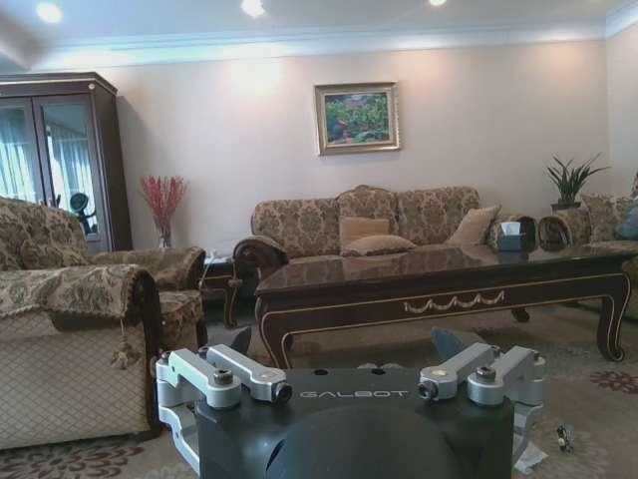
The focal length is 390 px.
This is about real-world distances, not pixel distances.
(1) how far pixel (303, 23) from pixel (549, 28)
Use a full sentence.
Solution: The vector from pixel (303, 23) to pixel (549, 28) has a length of 2.50 metres.
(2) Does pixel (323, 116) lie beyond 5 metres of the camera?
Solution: No
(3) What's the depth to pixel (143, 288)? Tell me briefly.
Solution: The depth at pixel (143, 288) is 1.43 metres.
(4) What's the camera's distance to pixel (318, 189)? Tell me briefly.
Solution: Measured from the camera, pixel (318, 189) is 3.80 metres away.
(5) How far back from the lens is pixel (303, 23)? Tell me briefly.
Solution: The camera sees pixel (303, 23) at a depth of 3.58 metres.
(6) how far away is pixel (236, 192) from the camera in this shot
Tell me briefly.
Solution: The distance between the lens and pixel (236, 192) is 3.73 metres.
